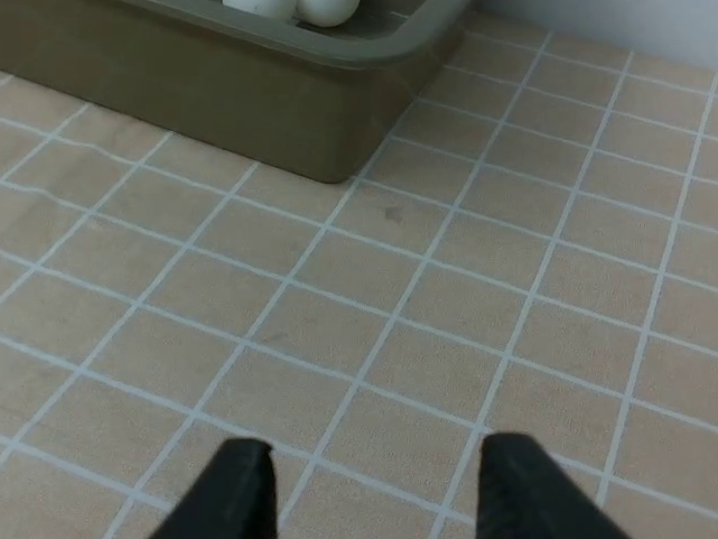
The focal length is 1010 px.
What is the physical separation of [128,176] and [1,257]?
0.074 m

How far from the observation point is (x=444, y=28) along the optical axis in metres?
0.420

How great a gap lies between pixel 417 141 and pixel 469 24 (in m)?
0.131

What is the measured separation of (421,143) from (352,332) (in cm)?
14.1

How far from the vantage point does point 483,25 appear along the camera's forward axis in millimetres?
612

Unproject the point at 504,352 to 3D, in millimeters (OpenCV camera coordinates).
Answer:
(58, 33, 409)

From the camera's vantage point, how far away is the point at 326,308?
16.54 inches

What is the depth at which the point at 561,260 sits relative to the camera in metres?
0.454

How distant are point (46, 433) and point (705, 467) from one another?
23.8 centimetres

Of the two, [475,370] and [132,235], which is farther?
[132,235]

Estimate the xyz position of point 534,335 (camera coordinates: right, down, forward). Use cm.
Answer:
(7.2, 2.7, 41.8)

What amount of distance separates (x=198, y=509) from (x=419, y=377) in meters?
0.302

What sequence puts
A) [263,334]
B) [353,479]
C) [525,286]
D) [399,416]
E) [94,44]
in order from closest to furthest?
[353,479] → [399,416] → [263,334] → [525,286] → [94,44]

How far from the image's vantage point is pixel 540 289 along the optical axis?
17.26 inches

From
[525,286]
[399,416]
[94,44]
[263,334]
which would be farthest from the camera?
[94,44]

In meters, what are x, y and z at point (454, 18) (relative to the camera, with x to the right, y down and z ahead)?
(0.040, -0.106, 0.427)

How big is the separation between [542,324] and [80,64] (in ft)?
0.834

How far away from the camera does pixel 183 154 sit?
0.492 metres

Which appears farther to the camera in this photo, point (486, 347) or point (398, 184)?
point (398, 184)

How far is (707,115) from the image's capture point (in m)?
0.553

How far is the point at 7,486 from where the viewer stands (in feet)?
1.131

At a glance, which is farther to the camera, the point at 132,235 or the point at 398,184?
the point at 398,184

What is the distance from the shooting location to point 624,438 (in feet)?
1.251
